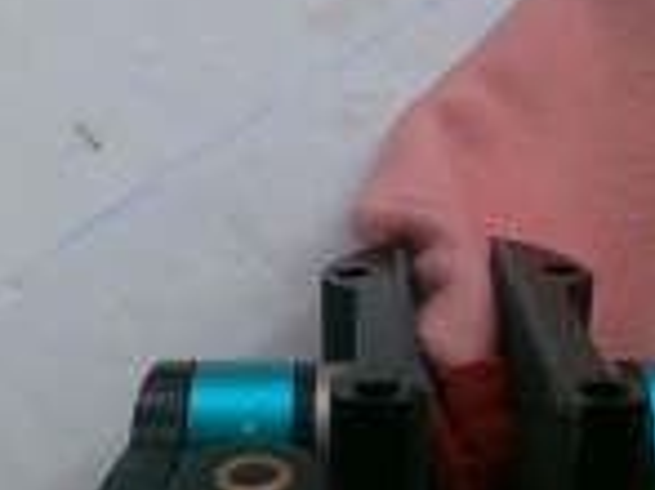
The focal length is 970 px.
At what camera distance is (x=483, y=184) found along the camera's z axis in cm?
11.6

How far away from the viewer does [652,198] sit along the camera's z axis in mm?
112

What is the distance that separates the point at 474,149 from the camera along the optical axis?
11.9 centimetres

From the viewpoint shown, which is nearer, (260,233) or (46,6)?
(260,233)

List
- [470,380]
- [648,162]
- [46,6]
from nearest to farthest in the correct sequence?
[470,380]
[648,162]
[46,6]

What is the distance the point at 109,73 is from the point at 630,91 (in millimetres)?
71

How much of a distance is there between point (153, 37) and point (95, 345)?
0.051 meters

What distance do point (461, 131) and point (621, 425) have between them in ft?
0.175

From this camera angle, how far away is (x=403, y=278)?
0.322 feet

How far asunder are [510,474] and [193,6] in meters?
0.090

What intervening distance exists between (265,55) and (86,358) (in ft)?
0.175

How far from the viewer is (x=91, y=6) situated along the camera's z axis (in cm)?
14.8

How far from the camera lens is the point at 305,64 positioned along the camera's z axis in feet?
0.466

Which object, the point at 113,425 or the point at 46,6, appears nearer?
the point at 113,425

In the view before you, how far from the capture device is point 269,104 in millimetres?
138

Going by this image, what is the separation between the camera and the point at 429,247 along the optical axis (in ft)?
0.344

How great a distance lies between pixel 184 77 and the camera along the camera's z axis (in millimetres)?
140

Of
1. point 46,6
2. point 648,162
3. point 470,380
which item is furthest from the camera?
point 46,6

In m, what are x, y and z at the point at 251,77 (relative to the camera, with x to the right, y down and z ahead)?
(-0.011, -0.023, 0.140)

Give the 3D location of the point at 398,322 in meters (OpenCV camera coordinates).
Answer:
(0.007, 0.007, 0.088)

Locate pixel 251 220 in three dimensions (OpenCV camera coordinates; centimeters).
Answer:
(-1.0, -0.3, 12.7)
